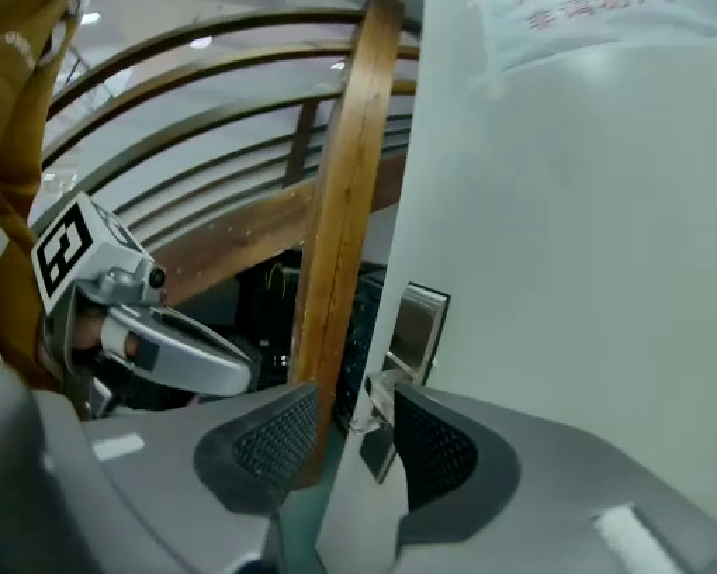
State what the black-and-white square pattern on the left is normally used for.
Helping cameras track position
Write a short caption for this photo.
A gripper's textured jaws close in on a shiny metal fitting at the edge of a pale panel.
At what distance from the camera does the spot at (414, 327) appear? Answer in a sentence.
The estimated depth of the spot at (414, 327) from the camera is 0.263 metres.
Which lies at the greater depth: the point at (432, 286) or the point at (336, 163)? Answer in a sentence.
Depth comparison of the point at (432, 286) and the point at (336, 163): the farther is the point at (336, 163).
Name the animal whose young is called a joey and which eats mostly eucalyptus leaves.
The koala
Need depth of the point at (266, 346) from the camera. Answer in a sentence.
The point at (266, 346) has a depth from the camera of 1.237 metres.
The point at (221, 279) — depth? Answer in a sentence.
From the viewpoint of this photo, the point at (221, 279) is 0.618 metres away.
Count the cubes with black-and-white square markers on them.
There is one cube with black-and-white markers.
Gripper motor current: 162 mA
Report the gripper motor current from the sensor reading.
The gripper motor current is 162 mA.
